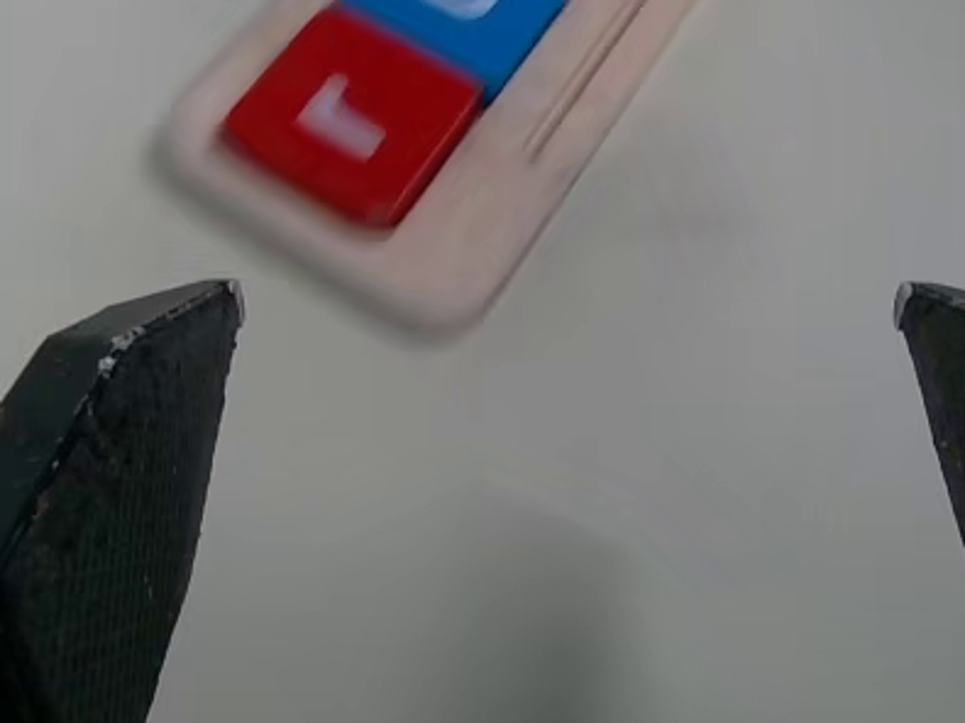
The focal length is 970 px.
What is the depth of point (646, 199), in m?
0.16
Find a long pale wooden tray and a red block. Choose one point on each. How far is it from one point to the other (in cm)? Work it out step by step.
Long pale wooden tray: at (431, 272), depth ≈ 14.6 cm
Red block: at (355, 118), depth ≈ 15.1 cm
Offset in the image plane ≈ 2.7 cm
Depth offset = 15.1 - 14.6 = 0.5 cm
Total distance = √(offset in the image plane² + depth offset²) = √(2.7² + 0.5²) = 2.7 cm
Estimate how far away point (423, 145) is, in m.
0.15
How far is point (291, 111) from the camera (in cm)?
15.0
